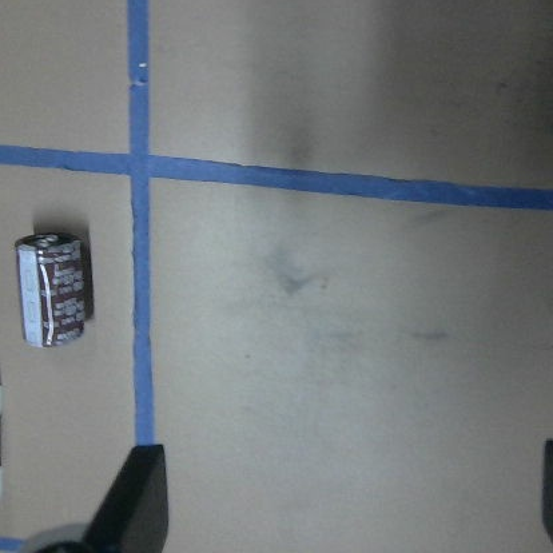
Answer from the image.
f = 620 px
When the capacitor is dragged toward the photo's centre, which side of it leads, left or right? right
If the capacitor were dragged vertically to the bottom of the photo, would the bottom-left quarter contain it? yes
